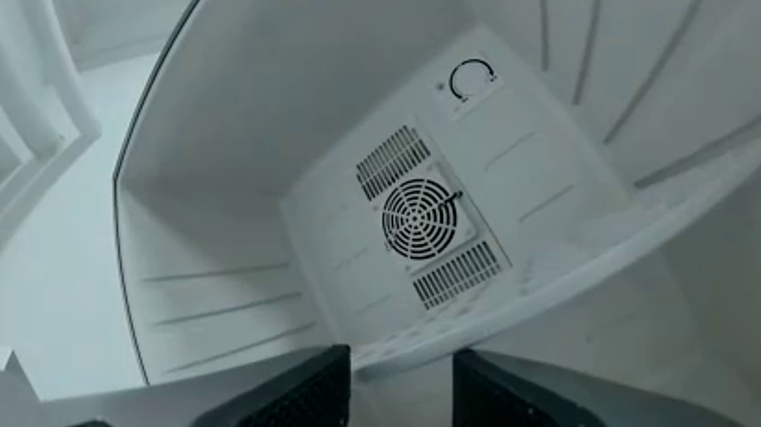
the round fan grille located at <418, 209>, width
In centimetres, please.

It's about 7.5 cm across.

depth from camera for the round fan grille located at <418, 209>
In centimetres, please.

Somewhere near 26.6 cm.

